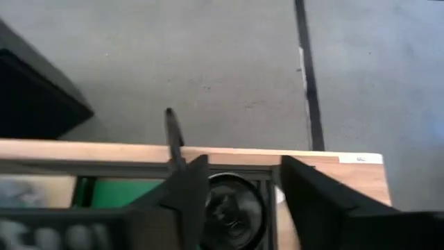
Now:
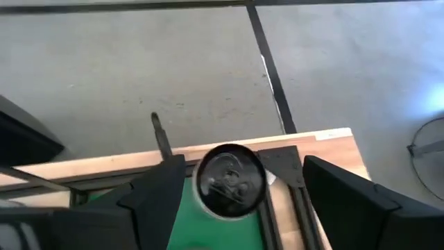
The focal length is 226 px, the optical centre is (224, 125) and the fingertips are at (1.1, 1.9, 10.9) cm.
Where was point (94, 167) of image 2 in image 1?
[104, 153]
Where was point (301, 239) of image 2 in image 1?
out of view
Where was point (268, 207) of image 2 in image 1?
[271, 230]
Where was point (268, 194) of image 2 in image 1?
[274, 214]
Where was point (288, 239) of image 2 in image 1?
out of view
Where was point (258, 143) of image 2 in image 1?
[275, 155]
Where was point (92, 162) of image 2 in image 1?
[102, 149]
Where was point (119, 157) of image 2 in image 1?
[128, 148]
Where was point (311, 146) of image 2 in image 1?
[333, 168]
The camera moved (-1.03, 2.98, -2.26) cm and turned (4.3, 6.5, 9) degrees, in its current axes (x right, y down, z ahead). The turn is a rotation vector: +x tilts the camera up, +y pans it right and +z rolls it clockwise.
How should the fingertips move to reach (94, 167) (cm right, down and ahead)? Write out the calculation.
In image 1: (104, 153)
Lens distortion: small
Without the rotation = (104, 153) rotated by (-4.3, -6.5, -9) degrees = (75, 195)
Disparity in y = 195 - 167 = 28 px
Pixels from centre = 195 - 125 = 70 px
Depth = (focal length · move down - pixels from centre · move ahead) / disparity = (226 · 2.98 - 70 · (-2.26)) / 28 = (673.48 - (-158.2)) / 28 = 831.68 / 28 = 29.7 cm
Right of the camera ≈ -17.3 cm
Down from the camera ≈ 5.5 cm
From the fingertips = (right, down, depth) - fingertips = (-17.3, 5.5, 29.7) - (1.1, 1.9, 10.9) = (-18.4, 3.6, 18.8) cm
Would the fingertips close on that exact spot? no
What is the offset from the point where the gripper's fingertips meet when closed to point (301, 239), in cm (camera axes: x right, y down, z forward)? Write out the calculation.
In image 1: out of view, so can't triangulate
Depth by eye ≈ 29.0 cm
Right of the camera ≈ 10.0 cm
Down from the camera ≈ 14.8 cm
From the fingertips = (right, down, depth) - fingertips = (10.0, 14.8, 29.0) - (1.1, 1.9, 10.9) = (8.9, 12.9, 18.1) cm
Would the fingertips close on that exact spot? no
